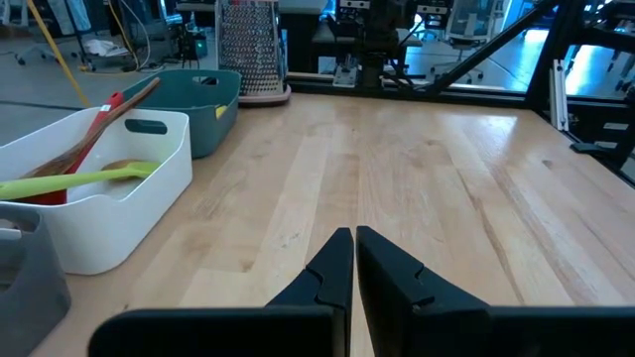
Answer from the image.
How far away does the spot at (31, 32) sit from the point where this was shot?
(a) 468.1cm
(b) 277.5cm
(a)

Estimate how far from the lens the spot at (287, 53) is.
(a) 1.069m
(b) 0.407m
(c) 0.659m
(a)

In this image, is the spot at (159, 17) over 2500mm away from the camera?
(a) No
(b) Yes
(b)

